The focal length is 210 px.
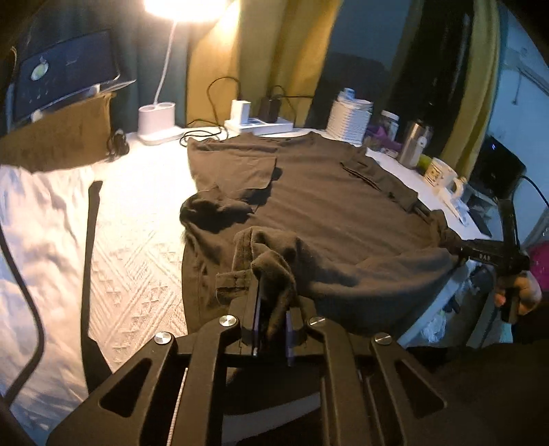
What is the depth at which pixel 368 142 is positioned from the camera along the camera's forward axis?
58.8 cm

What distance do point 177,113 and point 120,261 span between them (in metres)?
0.409

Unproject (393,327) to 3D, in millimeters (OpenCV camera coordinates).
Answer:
(124, 104, 173)

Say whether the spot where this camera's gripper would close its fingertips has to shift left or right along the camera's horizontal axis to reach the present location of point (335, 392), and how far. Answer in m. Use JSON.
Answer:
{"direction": "right", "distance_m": 0.017}

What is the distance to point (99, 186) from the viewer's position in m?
0.236

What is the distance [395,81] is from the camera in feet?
2.985

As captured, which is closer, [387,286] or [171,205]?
[387,286]

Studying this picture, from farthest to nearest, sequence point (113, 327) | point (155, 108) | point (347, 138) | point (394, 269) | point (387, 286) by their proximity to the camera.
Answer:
point (347, 138), point (155, 108), point (394, 269), point (387, 286), point (113, 327)

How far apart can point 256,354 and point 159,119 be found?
1.590 feet

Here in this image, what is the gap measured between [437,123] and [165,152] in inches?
48.82

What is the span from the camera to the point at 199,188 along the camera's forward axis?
0.885ft

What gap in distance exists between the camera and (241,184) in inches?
11.81

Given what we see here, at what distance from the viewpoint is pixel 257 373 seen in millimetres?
127

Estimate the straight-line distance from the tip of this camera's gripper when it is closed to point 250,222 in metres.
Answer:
0.129

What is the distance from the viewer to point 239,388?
11.7 centimetres

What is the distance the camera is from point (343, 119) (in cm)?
53.4

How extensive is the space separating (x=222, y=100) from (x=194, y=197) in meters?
0.355

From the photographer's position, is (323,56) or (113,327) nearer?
(113,327)

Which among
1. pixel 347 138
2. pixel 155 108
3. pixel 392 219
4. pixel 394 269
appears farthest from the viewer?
pixel 347 138

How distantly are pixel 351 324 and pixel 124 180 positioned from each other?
1.170ft

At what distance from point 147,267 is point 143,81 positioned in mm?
420

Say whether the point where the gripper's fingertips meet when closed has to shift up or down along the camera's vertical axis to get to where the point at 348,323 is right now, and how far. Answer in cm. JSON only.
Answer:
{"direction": "down", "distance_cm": 4.8}

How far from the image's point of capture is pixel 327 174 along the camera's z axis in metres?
0.381

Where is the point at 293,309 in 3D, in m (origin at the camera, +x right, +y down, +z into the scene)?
(0.009, 0.037, 0.088)

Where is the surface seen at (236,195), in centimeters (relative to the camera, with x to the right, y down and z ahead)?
(-4.8, -4.2, 27.4)

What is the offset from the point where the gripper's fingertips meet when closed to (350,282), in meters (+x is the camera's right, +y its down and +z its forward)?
(0.067, 0.014, 0.037)

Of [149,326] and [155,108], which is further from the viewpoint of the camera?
[155,108]
